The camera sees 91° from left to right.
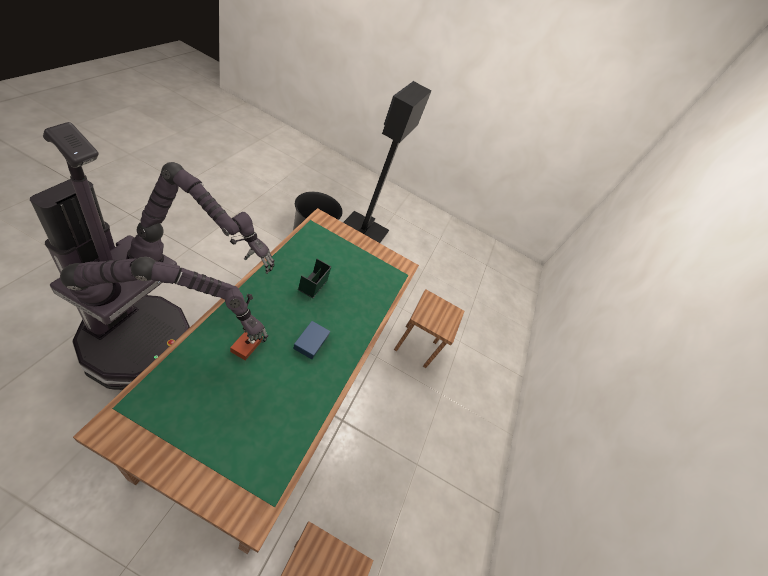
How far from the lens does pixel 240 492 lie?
5.077 ft

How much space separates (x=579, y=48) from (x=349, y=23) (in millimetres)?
2168

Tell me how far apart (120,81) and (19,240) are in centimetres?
253.1

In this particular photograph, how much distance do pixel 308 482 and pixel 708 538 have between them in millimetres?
1937

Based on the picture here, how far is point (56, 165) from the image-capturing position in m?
3.262

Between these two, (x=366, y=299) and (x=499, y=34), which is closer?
(x=366, y=299)

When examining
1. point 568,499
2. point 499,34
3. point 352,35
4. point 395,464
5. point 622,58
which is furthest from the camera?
point 352,35

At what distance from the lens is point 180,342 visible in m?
1.853

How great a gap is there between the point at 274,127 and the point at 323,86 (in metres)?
0.822

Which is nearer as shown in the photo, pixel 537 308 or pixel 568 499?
pixel 568 499

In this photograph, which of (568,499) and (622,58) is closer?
(568,499)

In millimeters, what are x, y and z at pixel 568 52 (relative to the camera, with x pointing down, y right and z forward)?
(-2020, 1583, 3240)

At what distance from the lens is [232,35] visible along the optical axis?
4.330 metres

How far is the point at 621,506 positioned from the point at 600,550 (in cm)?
21.3

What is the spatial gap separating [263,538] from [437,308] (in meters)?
1.907

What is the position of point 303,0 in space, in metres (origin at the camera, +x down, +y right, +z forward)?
(-2.896, -0.811, 3.804)

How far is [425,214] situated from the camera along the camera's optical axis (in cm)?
451.6

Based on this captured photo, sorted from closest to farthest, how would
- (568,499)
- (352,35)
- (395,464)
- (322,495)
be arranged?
(568,499) → (322,495) → (395,464) → (352,35)

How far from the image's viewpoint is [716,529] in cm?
129.0

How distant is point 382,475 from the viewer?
2.516m

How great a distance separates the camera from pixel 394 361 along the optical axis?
3099mm

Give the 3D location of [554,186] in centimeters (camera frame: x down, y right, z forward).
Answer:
(-107.0, 179.7, 398.0)

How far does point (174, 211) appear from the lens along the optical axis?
11.002 feet
